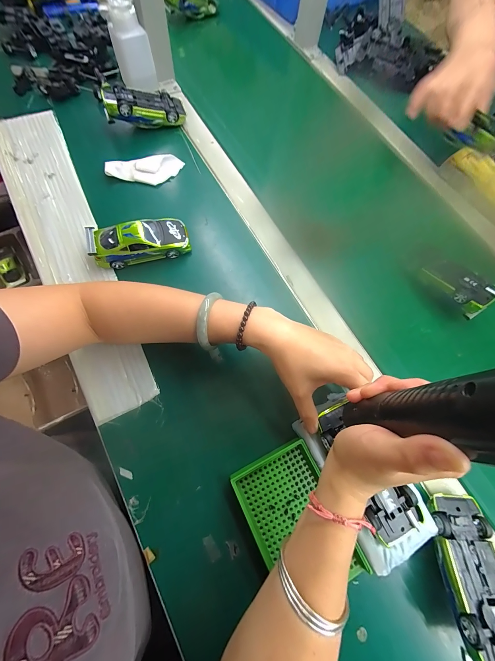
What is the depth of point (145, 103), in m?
0.43
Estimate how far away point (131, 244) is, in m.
0.34
